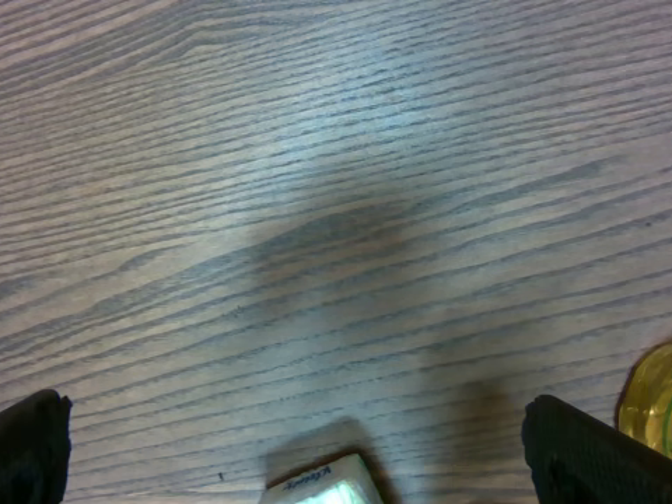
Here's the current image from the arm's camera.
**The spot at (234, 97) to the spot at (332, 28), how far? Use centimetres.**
4.9 centimetres.

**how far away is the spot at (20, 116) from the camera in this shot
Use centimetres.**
19.6 centimetres.

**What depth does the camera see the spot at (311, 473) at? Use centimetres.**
20.6 centimetres.

